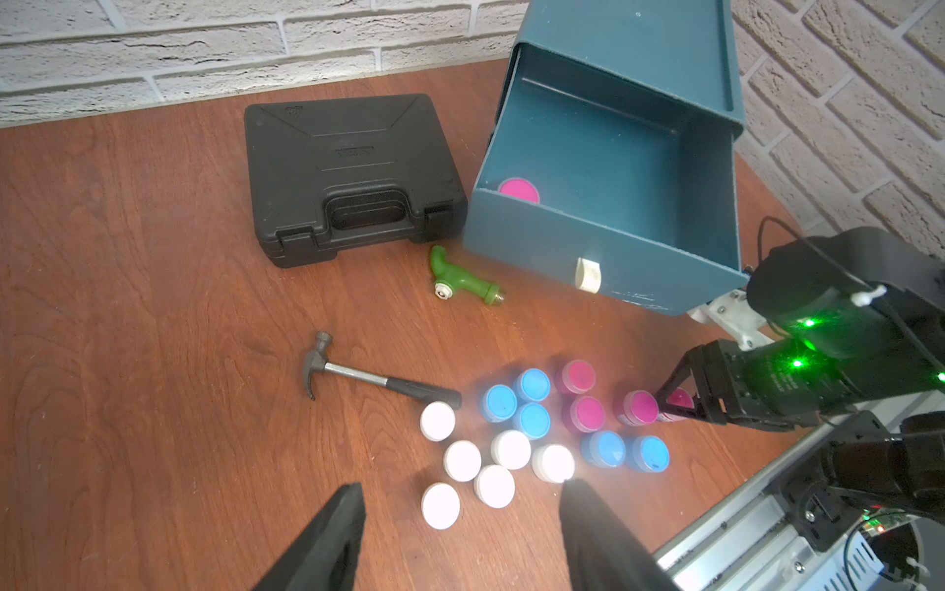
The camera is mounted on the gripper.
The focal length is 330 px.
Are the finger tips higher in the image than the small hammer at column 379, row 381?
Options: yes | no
no
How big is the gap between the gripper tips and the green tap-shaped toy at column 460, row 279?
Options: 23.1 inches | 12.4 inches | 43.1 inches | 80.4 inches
12.4 inches
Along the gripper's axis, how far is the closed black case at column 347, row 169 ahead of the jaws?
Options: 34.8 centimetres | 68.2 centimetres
34.8 centimetres
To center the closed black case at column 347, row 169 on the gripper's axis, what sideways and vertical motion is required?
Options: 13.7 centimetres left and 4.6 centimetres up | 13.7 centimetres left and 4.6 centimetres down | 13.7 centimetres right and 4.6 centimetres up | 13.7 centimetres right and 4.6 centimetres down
13.7 centimetres left and 4.6 centimetres up
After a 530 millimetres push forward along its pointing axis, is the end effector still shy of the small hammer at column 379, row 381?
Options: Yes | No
No
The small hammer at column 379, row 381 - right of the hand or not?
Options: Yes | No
No
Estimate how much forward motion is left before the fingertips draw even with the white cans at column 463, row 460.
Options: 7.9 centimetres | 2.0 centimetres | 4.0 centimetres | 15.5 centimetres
15.5 centimetres
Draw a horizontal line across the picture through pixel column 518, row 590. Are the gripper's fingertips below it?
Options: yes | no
no
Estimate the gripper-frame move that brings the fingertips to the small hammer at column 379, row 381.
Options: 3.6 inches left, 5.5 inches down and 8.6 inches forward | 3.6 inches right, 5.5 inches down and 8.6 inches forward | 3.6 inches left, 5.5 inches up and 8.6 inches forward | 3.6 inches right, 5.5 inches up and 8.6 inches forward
3.6 inches left, 5.5 inches down and 8.6 inches forward
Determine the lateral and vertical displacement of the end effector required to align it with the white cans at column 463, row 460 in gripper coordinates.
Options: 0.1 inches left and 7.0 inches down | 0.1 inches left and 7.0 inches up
0.1 inches left and 7.0 inches down
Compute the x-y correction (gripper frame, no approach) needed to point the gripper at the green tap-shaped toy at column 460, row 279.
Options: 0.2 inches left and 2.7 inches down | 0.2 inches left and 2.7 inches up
0.2 inches left and 2.7 inches down
